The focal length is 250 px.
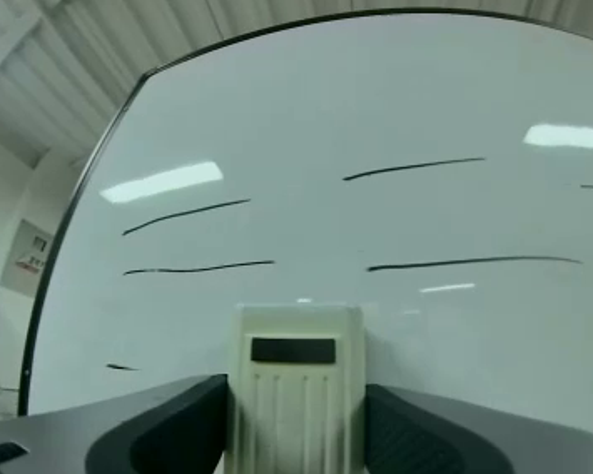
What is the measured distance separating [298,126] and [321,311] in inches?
5.77

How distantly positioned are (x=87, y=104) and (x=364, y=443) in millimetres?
2446

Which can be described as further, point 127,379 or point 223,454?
point 127,379

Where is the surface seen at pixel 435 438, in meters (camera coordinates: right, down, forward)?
(0.038, 0.055, 0.051)

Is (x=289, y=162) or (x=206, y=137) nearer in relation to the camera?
(x=289, y=162)

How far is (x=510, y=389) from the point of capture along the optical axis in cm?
8.2

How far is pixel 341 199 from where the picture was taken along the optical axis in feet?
0.49

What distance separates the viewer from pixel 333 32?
0.867 feet

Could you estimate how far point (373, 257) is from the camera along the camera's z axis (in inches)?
5.05

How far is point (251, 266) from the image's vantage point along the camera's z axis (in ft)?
0.47

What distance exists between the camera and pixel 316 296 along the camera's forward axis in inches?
4.96

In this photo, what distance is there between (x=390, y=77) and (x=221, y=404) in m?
0.26

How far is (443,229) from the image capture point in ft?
0.41

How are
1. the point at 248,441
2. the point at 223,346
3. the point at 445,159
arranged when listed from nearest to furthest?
the point at 248,441 < the point at 223,346 < the point at 445,159

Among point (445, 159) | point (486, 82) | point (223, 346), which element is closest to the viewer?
point (223, 346)

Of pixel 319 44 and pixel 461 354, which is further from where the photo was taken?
pixel 319 44

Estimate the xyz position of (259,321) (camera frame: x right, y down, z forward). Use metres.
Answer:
(-0.016, 0.037, 0.107)

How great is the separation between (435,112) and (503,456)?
20.3 cm

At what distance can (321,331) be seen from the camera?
0.10 m

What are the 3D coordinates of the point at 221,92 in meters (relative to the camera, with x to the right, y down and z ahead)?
(-0.080, -0.154, 0.248)

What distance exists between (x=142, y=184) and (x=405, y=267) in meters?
0.22

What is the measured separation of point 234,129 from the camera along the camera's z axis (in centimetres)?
20.8

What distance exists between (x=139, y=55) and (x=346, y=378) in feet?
6.33
